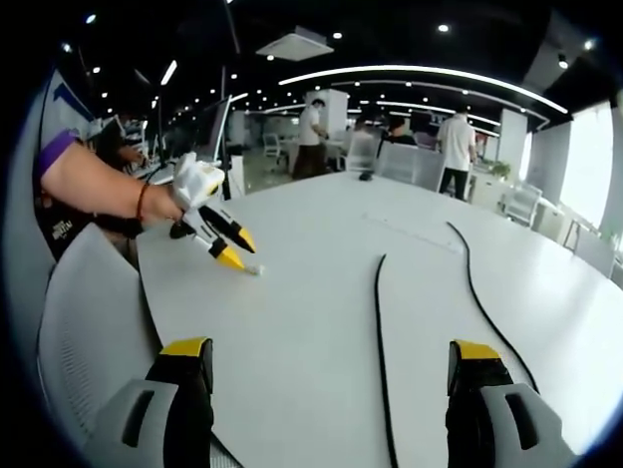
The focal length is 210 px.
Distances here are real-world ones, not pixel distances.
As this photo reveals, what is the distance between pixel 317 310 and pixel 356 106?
19.908ft

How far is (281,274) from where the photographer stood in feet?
1.23

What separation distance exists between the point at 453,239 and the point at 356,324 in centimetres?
42.3

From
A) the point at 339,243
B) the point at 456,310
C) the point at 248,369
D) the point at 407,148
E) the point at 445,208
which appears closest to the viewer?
the point at 248,369

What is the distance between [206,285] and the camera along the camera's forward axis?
1.109 feet

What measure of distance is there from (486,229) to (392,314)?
0.61 meters

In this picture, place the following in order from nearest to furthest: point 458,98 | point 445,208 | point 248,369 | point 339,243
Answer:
point 248,369
point 339,243
point 445,208
point 458,98

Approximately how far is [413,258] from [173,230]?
0.60 meters

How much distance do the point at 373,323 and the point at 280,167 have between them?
497.5 centimetres

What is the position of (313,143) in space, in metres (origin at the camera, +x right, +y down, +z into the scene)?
(0.022, -1.676, 3.661)

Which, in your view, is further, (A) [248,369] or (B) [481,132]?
(B) [481,132]

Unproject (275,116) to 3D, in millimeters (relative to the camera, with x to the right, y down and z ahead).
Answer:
(-980, -3111, 4934)

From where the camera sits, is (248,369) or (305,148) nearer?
(248,369)

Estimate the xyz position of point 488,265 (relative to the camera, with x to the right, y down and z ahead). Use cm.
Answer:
(43.9, 7.6, 38.5)

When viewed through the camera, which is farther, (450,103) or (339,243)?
(450,103)

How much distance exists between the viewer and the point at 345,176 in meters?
1.14

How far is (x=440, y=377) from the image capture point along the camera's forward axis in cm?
18.0

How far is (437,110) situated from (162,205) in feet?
20.48

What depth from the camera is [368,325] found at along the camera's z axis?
0.27 metres

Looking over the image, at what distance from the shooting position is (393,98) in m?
4.56

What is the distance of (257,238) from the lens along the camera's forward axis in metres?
0.49

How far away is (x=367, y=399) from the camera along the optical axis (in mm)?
172

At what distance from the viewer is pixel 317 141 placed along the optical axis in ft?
12.00
